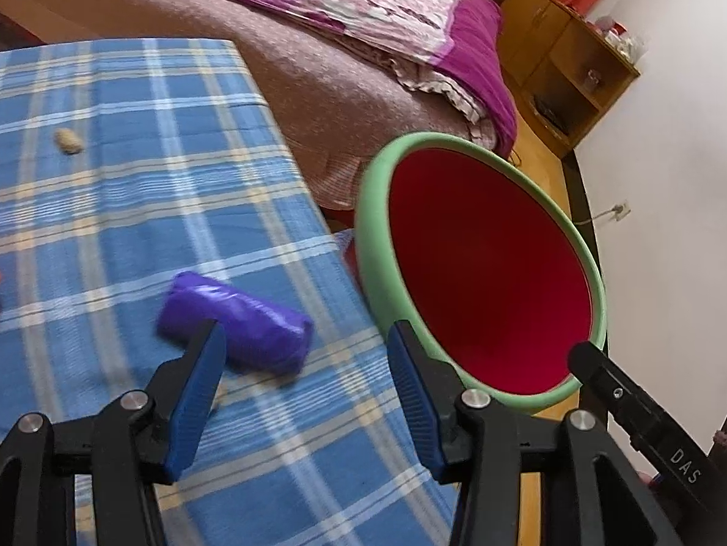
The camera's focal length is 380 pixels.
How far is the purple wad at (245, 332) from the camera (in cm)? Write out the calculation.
Real span ≈ 7.2 cm
Endpoints: (164, 300), (307, 356)
Apparent span = √((307 − 164)² + (356 − 300)²) = 154 px
Distance = focal length × real span / apparent span = 380 × 7.2 / 154 = 17.8 cm
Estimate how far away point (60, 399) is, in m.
0.134
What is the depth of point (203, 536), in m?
0.121
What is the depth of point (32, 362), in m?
0.137
